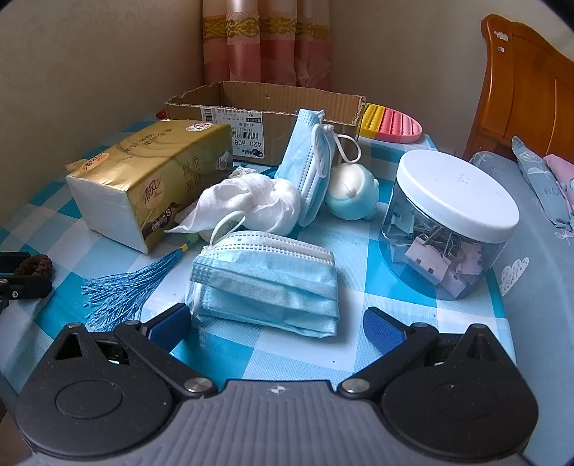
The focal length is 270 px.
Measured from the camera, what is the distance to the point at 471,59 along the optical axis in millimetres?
656

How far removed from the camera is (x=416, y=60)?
2.513 ft

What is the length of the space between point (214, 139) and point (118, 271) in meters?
0.14

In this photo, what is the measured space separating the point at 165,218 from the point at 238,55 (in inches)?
18.99

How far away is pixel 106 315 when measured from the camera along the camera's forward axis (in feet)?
0.48

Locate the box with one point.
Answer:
[266, 108]

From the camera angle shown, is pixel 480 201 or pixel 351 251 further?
pixel 351 251

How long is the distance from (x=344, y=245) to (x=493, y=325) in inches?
5.24

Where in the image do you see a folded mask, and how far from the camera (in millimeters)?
[266, 287], 138 millimeters

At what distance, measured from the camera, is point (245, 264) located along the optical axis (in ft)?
0.47

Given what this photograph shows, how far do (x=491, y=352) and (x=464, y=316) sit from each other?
10.6 centimetres

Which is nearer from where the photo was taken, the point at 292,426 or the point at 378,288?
the point at 292,426

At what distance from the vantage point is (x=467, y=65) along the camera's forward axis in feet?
2.24

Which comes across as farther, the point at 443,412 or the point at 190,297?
the point at 190,297

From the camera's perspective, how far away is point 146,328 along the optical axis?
9.0 centimetres

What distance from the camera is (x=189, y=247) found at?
0.19m

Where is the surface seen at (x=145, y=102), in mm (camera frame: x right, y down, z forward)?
(-280, -297, 441)

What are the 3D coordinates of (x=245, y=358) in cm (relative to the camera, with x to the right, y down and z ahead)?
(-1.9, 6.0, 13.4)

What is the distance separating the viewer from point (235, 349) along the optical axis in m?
0.14
